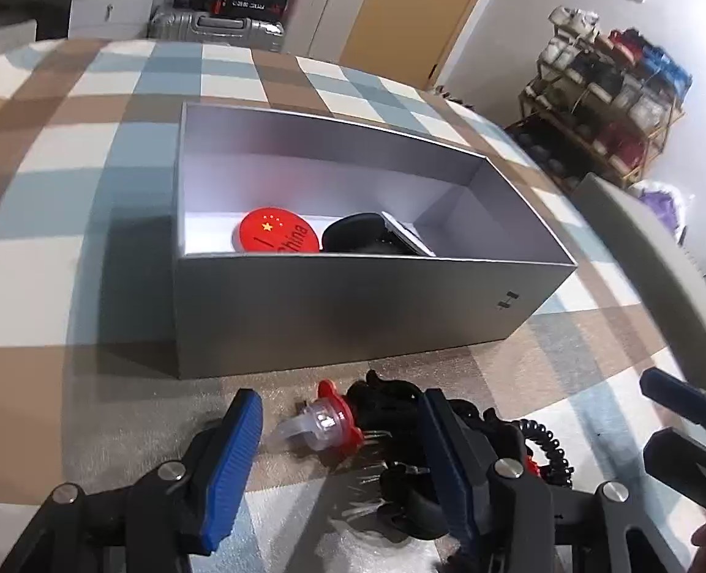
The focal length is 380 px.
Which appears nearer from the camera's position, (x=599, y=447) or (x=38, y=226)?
(x=38, y=226)

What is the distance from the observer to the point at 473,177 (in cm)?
23.2

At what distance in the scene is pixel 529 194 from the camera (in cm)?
40.8

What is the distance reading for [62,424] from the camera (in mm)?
96

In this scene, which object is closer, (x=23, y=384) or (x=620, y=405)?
(x=23, y=384)

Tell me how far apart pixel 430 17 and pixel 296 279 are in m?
2.45

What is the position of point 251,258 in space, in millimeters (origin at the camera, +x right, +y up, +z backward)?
(-26, 7, -93)

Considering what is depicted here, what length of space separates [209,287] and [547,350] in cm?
21.3

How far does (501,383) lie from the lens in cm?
18.7

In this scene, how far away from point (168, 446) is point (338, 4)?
64.76 inches

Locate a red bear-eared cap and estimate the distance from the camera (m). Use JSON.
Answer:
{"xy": [324, 422], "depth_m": 0.121}

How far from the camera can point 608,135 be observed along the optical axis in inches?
45.44

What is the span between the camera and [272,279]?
0.335ft

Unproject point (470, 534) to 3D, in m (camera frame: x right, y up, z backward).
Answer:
(0.025, -0.050, -0.062)

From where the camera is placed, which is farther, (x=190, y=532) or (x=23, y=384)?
(x=23, y=384)

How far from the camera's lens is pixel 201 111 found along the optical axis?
0.468 ft

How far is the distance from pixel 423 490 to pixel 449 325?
0.08m

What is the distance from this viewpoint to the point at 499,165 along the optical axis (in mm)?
437
